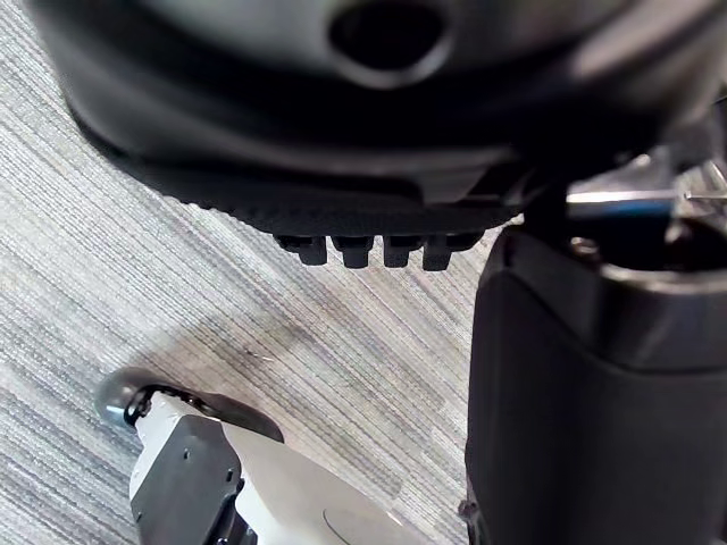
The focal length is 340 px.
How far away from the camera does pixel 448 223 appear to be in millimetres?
72

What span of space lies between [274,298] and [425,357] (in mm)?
232

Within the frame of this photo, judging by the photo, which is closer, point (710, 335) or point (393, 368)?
point (710, 335)

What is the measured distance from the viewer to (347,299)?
46.7 cm

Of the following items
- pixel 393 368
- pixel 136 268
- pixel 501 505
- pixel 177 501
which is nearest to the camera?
pixel 501 505

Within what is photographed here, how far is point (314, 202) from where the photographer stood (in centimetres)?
6.6

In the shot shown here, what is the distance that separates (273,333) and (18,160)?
0.325m

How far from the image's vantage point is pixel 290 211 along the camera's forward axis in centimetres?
7.0

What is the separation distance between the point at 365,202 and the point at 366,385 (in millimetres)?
424

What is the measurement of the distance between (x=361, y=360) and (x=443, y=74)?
0.440m

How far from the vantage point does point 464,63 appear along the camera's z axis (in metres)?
0.043

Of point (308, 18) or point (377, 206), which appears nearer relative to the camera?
point (308, 18)

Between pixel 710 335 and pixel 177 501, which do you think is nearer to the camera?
pixel 710 335

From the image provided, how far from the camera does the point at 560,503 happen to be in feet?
0.173

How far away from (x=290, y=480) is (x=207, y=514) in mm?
47

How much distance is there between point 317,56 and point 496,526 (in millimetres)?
81

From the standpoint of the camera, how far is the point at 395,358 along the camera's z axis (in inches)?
19.04

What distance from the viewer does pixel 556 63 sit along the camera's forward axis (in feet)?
0.134

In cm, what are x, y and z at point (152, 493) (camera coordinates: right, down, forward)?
(-15.4, 14.0, 23.2)

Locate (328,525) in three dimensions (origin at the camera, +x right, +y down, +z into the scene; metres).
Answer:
(-0.021, 0.101, 0.145)

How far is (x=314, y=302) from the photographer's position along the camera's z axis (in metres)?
0.450

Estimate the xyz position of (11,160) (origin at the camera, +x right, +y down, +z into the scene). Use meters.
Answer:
(-0.388, -0.137, 0.351)

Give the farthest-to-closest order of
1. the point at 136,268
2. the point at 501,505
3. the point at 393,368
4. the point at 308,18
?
the point at 393,368
the point at 136,268
the point at 501,505
the point at 308,18
